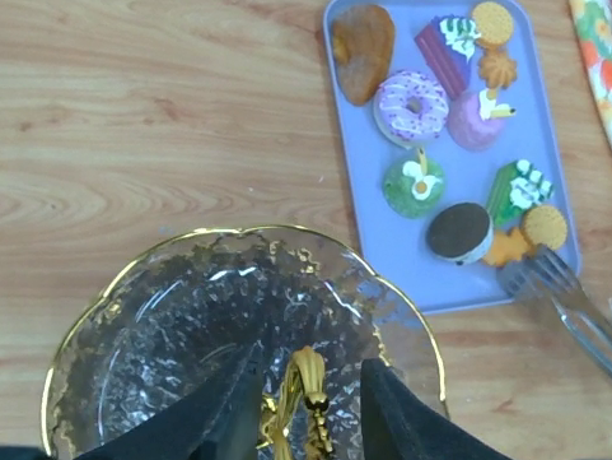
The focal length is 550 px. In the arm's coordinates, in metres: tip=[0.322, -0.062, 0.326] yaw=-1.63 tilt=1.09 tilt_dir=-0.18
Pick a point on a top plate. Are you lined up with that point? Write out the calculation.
Top plate: pixel (447, 287)
Where the gripper would land if lowered straight down: (225, 391)
Error right in the picture ~ 0.196 m
Error up in the picture ~ 0.100 m
Picture right, in the arm's axes = (cos(yaw), sin(yaw)) = (cos(-1.63), sin(-1.63)) = (-0.059, -0.998)
Picture up, in the arm's axes = (-sin(yaw), cos(yaw)) = (0.998, -0.059)
Move = error right * picture right + error up * picture up = 0.196 * (-0.059, -0.998) + 0.100 * (0.998, -0.059) = (0.088, -0.202) m
Target = tip + move = (0.322, -0.062) + (0.088, -0.202) = (0.410, -0.264) m
Distance to move = sqrt(0.088**2 + (-0.202)**2) = 0.220 m
Lined up (within 0.02 m)? 0.220 >= 0.02, so no
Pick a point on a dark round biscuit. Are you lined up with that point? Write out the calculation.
Dark round biscuit: pixel (458, 230)
Where the gripper would land if lowered straight down: (225, 391)
Error right in the picture ~ 0.192 m
Error up in the picture ~ 0.144 m
Picture right, in the arm's axes = (cos(yaw), sin(yaw)) = (cos(-1.63), sin(-1.63)) = (-0.059, -0.998)
Picture up, in the arm's axes = (-sin(yaw), cos(yaw)) = (0.998, -0.059)
Move = error right * picture right + error up * picture up = 0.192 * (-0.059, -0.998) + 0.144 * (0.998, -0.059) = (0.132, -0.200) m
Target = tip + move = (0.322, -0.062) + (0.132, -0.200) = (0.454, -0.262) m
Distance to move = sqrt(0.132**2 + (-0.200)**2) = 0.240 m
Lined up (within 0.02 m)? 0.240 >= 0.02, so no
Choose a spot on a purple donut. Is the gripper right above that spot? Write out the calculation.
Purple donut: pixel (409, 98)
Where the gripper would land if lowered straight down: (225, 391)
Error right in the picture ~ 0.150 m
Error up in the picture ~ 0.266 m
Picture right, in the arm's axes = (cos(yaw), sin(yaw)) = (cos(-1.63), sin(-1.63)) = (-0.059, -0.998)
Picture up, in the arm's axes = (-sin(yaw), cos(yaw)) = (0.998, -0.059)
Move = error right * picture right + error up * picture up = 0.150 * (-0.059, -0.998) + 0.266 * (0.998, -0.059) = (0.257, -0.165) m
Target = tip + move = (0.322, -0.062) + (0.257, -0.165) = (0.579, -0.227) m
Distance to move = sqrt(0.257**2 + (-0.165)**2) = 0.305 m
Lined up (within 0.02 m)? 0.305 >= 0.02, so no
